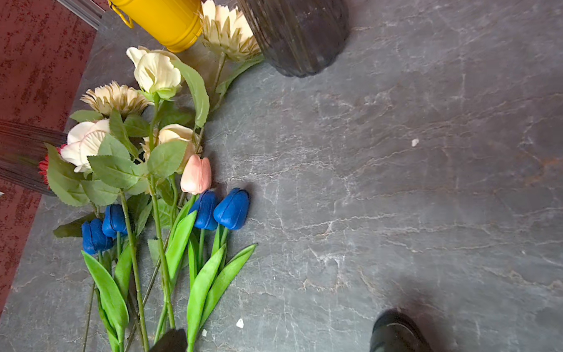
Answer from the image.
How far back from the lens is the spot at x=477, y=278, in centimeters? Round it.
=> ~21 cm
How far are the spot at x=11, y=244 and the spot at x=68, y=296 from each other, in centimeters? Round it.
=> ~26 cm
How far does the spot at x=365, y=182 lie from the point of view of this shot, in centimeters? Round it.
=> ~27 cm
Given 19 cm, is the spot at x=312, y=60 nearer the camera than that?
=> no
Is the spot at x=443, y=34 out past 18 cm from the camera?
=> yes
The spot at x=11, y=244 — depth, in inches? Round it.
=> ~22 in
